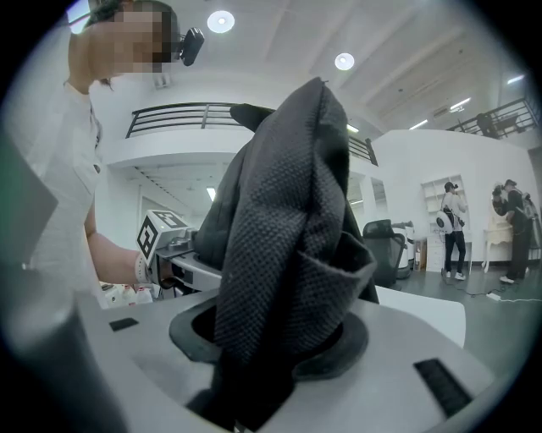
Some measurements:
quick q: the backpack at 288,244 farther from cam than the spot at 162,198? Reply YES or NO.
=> NO
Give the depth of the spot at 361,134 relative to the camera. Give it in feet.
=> about 13.0ft
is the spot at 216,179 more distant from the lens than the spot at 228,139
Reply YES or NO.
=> YES
